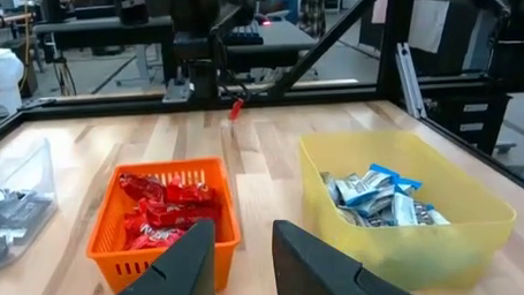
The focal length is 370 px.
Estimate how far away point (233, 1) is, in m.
0.529
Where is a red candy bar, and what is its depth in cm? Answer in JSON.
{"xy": [192, 194], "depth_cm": 33.1}
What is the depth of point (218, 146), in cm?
57.4
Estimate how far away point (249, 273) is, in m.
0.322
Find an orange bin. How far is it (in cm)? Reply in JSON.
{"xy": [123, 264], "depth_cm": 27.1}
